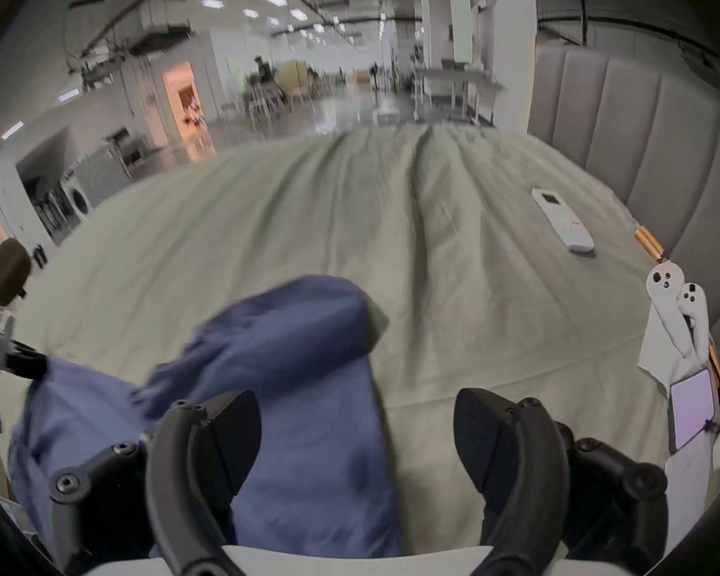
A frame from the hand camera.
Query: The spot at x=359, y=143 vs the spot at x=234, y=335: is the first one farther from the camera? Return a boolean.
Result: true
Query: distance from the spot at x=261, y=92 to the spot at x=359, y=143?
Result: about 5972mm
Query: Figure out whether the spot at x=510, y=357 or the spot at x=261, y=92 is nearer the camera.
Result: the spot at x=510, y=357
